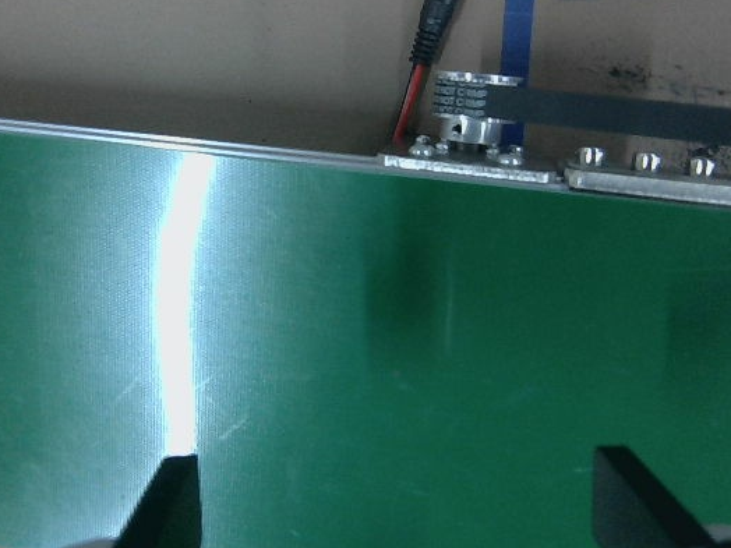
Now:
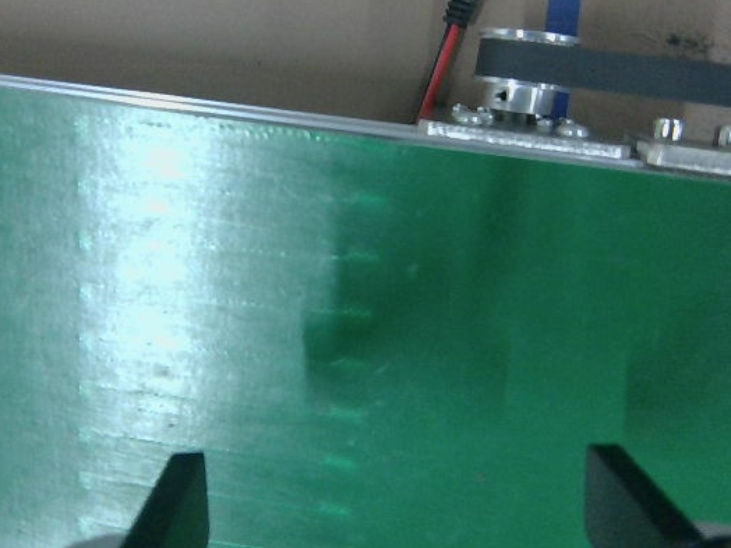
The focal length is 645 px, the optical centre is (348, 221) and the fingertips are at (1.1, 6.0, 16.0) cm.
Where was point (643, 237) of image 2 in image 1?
[570, 249]
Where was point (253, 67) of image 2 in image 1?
[245, 105]
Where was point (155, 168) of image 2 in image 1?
[158, 198]
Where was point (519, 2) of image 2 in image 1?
[477, 41]
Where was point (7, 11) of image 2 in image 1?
[29, 61]
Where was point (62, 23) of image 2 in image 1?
[77, 70]
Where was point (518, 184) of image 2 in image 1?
[462, 205]
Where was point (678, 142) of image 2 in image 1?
[598, 168]
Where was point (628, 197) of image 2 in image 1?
[555, 214]
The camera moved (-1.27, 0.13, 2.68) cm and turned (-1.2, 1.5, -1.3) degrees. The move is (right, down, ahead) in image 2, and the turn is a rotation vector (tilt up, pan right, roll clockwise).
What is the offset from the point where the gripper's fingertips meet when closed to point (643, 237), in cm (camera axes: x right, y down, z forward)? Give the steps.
Match in image 1: (570, 249)
Lens distortion: small
With the camera's turn undone = (570, 249) rotated by (1.2, -1.5, 1.3) degrees = (551, 240)
Parallax in x = 551 - 643 = -92 px
Pixels from centre = 551 - 348 = 203 px
Depth = (focal length × move right - pixels from centre × move ahead) / parallax = (645 × (-1.27) - 203 × 2.68) / (-92) = (-819.15 - 544.04) / (-92) = -1363.19 / (-92) = 14.8 cm
Right of the camera = (x - centre x) × depth / focal length = (643 - 348) × 14.8 / 645 = 6.8 cm
Down from the camera = (y - centre y) × depth / focal length = (237 - 221) × 14.8 / 645 = 0.4 cm
From the fingertips = (right, down, depth) - fingertips = (6.8, 0.4, 14.8) - (1.1, 6.0, 16.0) = (5.7, -5.6, -1.2) cm
Between the fingers? no
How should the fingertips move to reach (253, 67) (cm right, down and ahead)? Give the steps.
Match in image 1: (245, 105)
Lens distortion: small
With the camera's turn undone = (245, 105) rotated by (1.2, -1.5, 1.3) degrees = (230, 88)
Parallax in x = 230 - 253 = -23 px
Pixels from centre = 230 - 348 = -118 px
Depth = (focal length × move right - pixels from centre × move ahead) / parallax = (645 × (-1.27) - (-118) × 2.68) / (-23) = (-819.15 - (-316.24)) / (-23) = -502.91 / (-23) = 21.9 cm
Right of the camera = (x - centre x) × depth / focal length = (253 - 348) × 21.9 / 645 = -3.2 cm
Down from the camera = (y - centre y) × depth / focal length = (67 - 221) × 21.9 / 645 = -5.2 cm
From the fingertips = (right, down, depth) - fingertips = (-3.2, -5.2, 21.9) - (1.1, 6.0, 16.0) = (-4.3, -11.2, 5.9) cm
Between the fingers? no
